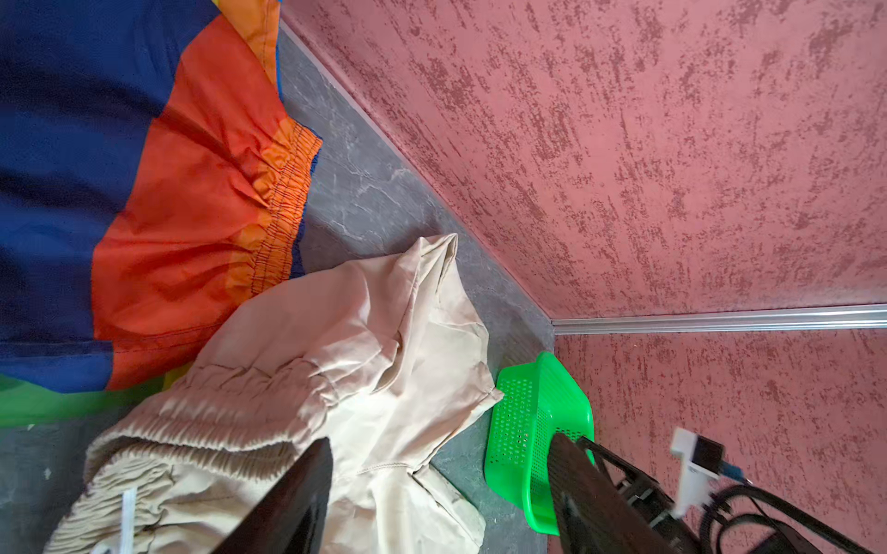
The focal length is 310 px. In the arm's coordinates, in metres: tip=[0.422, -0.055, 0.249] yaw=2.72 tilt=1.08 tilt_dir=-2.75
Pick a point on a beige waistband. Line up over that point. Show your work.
Beige waistband: pixel (192, 421)
Going straight down, the gripper lands at: (290, 420)
Offset right in the picture ≈ -0.024 m
Offset up in the picture ≈ -0.002 m
Picture right, in the arm's axes = (cos(yaw), sin(yaw)) = (cos(2.72), sin(2.72)) = (-0.912, 0.409)
Picture up, in the arm's axes = (-sin(yaw), cos(yaw)) = (-0.409, -0.912)
Move = offset right × picture right + offset up × picture up = -0.024 × (-0.912, 0.409) + (-0.002) × (-0.409, -0.912) = (0.023, -0.008) m
Target = tip + move = (0.422, -0.055) + (0.023, -0.008) = (0.445, -0.063) m
Distance to move = √(0.023² + (-0.008)²) = 0.024 m
Lined up before moving (within 0.02 m)? 0.024 ≥ 0.02, so no
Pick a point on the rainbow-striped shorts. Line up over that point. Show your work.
Rainbow-striped shorts: pixel (143, 192)
Going straight down, the gripper lands at: (290, 420)
Offset right in the picture ≈ -0.050 m
Offset up in the picture ≈ 0.119 m
Picture right, in the arm's axes = (cos(yaw), sin(yaw)) = (cos(2.72), sin(2.72)) = (-0.912, 0.409)
Picture up, in the arm's axes = (-sin(yaw), cos(yaw)) = (-0.409, -0.912)
Move = offset right × picture right + offset up × picture up = -0.050 × (-0.912, 0.409) + 0.119 × (-0.409, -0.912) = (-0.003, -0.129) m
Target = tip + move = (0.422, -0.055) + (-0.003, -0.129) = (0.419, -0.184) m
Distance to move = √((-0.003)² + (-0.129)²) = 0.129 m
Lined up before moving (within 0.02 m)? 0.129 ≥ 0.02, so no
